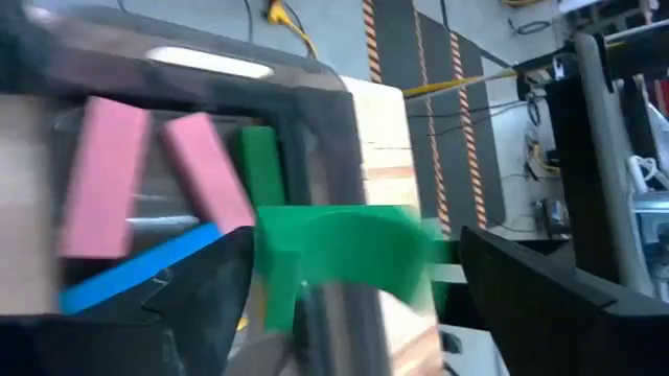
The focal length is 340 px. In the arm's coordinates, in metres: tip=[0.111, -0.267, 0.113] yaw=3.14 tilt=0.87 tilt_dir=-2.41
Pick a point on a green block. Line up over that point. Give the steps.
Green block: at (335, 256)
Where the gripper would land: (366, 243)
Error right in the picture ≈ -0.008 m
Error up in the picture ≈ -0.004 m
Picture right, in the arm's axes = (cos(yaw), sin(yaw)) = (cos(3.14), sin(3.14)) = (-1.000, 0.002)
Picture up, in the arm's axes = (-sin(yaw), cos(yaw)) = (-0.002, -1.000)
Move = error right × picture right + error up × picture up = -0.008 × (-1.000, 0.002) + (-0.004) × (-0.002, -1.000) = (0.008, 0.004) m
Goal = tip + move = (0.111, -0.267) + (0.008, 0.004) = (0.119, -0.263) m
Length of the move = √(0.008² + 0.004²) = 0.009 m
Lined up already (within 0.02 m)? 0.009 < 0.02, so yes
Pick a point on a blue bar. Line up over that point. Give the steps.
Blue bar: at (136, 268)
Where the gripper would land: (366, 243)
Error right in the picture ≈ -0.042 m
Error up in the picture ≈ -0.012 m
Picture right, in the arm's axes = (cos(yaw), sin(yaw)) = (cos(3.14), sin(3.14)) = (-1.000, 0.002)
Picture up, in the arm's axes = (-sin(yaw), cos(yaw)) = (-0.002, -1.000)
Move = error right × picture right + error up × picture up = -0.042 × (-1.000, 0.002) + (-0.012) × (-0.002, -1.000) = (0.042, 0.012) m
Goal = tip + move = (0.111, -0.267) + (0.042, 0.012) = (0.153, -0.255) m
Length of the move = √(0.042² + 0.012²) = 0.044 m
Lined up already (within 0.02 m)? 0.044 ≥ 0.02, so no
